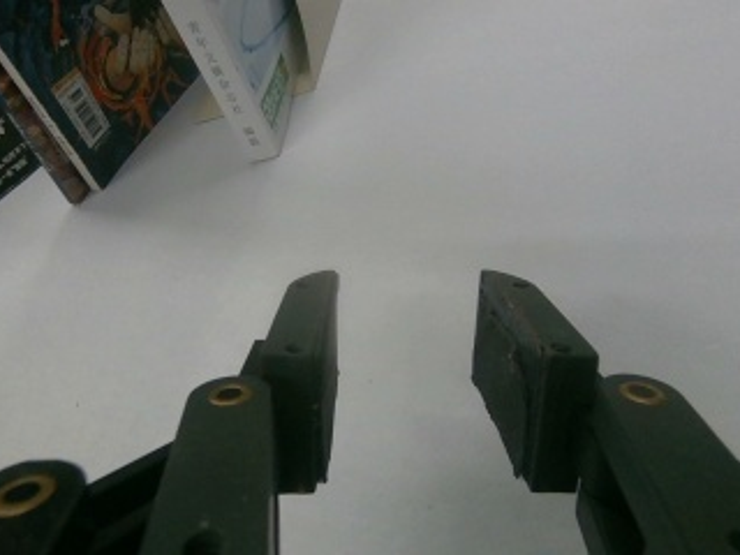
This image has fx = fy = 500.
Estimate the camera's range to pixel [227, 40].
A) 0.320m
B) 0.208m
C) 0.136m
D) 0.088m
B) 0.208m
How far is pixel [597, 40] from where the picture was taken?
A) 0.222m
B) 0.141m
A) 0.222m
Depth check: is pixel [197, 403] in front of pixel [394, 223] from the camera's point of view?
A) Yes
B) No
A) Yes
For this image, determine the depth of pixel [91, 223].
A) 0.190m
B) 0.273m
B) 0.273m
